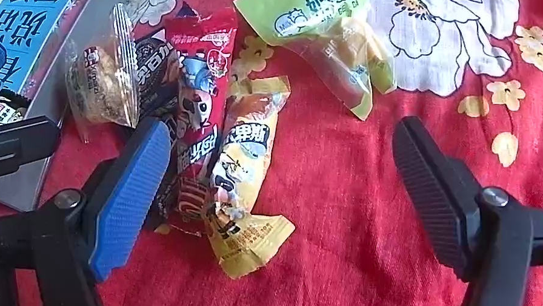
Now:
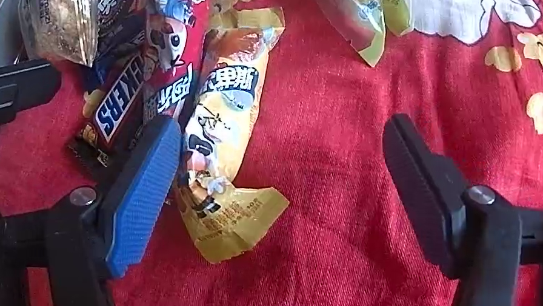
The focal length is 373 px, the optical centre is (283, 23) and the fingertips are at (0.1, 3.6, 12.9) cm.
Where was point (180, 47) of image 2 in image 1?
[207, 112]
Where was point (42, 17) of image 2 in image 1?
[90, 88]
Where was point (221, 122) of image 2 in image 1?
[240, 167]
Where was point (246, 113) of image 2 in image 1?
[260, 160]
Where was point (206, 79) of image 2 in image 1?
[227, 134]
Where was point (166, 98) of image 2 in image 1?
[197, 151]
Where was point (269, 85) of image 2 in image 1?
[279, 139]
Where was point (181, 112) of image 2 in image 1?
[209, 161]
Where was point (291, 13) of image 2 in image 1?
[294, 80]
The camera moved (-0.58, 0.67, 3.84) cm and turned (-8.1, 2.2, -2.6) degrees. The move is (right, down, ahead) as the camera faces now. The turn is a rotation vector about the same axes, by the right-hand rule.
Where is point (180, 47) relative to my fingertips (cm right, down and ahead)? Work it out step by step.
Same point in image 1: (207, 112)
Lens distortion: small
With the camera's turn undone = (207, 112) rotated by (8.1, -2.2, 2.6) degrees = (191, 54)
Shift in x = 191 - 180 = 11 px
Pixels from centre = 191 - 283 = -92 px
Depth = (focal length * move right - pixels from centre * move ahead) / shift = (373 * (-0.58) - (-92) * 3.84) / 11 = (-216.34 - (-353.28)) / 11 = 136.94 / 11 = 12.4 cm
Right of the camera = (x - centre x) * depth / focal length = (180 - 283) * 12.4 / 373 = -3.4 cm
Down from the camera = (y - centre y) * depth / focal length = (47 - 23) * 12.4 / 373 = 0.8 cm
From the fingertips = (right, down, depth) - fingertips = (-3.4, 0.8, 12.4) - (0.1, 3.6, 12.9) = (-3.5, -2.8, -0.5) cm
Would closing now pinch that exact spot? no
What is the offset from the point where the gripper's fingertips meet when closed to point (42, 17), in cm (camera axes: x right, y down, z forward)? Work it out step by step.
Same point in image 1: (90, 88)
Lens distortion: too large to triangulate
Depth by eye: about 13.4 cm
Right of the camera: about -10.2 cm
Down from the camera: about -0.3 cm
From the fingertips = (right, down, depth) - fingertips = (-10.2, -0.3, 13.4) - (0.1, 3.6, 12.9) = (-10.3, -3.9, 0.5) cm
Would closing now pinch that exact spot? no
